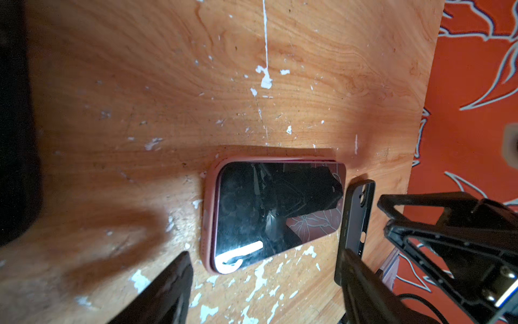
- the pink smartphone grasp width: 0.074 m
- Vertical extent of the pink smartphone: 0.017 m
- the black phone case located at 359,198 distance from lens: 0.276 m
